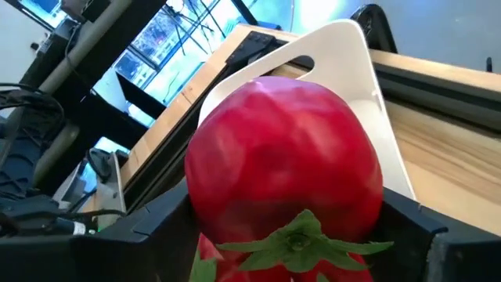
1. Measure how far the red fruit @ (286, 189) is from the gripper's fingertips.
About 1.6 inches
